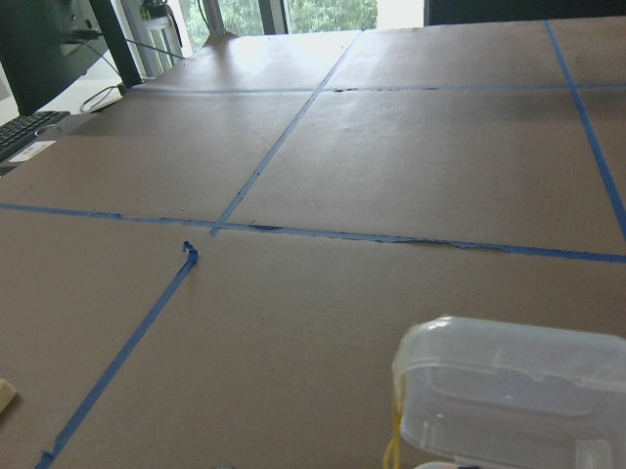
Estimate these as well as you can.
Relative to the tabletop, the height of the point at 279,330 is 0mm.
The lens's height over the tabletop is 287mm.
